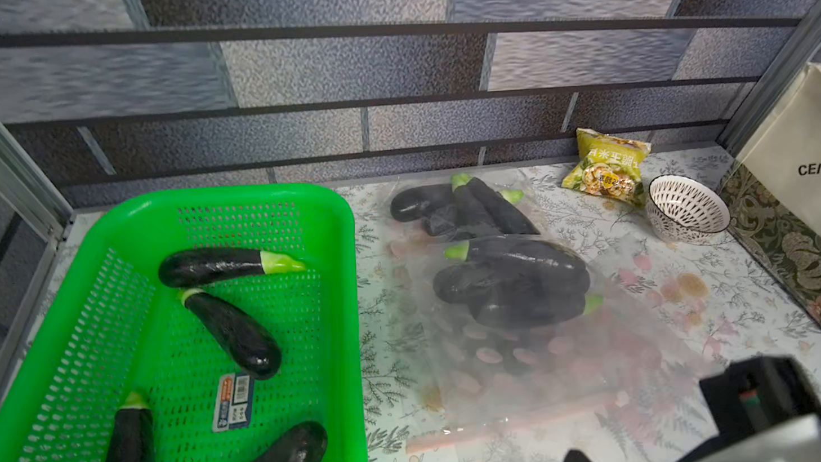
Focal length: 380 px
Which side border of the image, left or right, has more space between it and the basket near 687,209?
Left.

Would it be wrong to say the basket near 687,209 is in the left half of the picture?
Yes.

